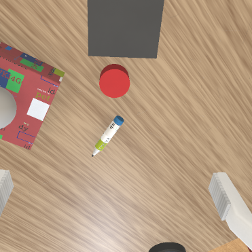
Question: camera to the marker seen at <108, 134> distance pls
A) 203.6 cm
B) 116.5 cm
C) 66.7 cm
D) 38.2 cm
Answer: D

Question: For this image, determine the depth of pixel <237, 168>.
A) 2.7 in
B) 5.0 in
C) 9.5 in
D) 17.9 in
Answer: D

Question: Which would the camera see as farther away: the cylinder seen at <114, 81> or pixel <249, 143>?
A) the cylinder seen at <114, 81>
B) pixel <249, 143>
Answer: B

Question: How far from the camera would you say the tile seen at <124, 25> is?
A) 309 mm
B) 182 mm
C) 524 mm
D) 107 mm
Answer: A

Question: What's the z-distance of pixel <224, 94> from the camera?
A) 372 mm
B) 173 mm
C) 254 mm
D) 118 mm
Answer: A

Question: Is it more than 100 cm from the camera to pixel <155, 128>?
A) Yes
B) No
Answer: B

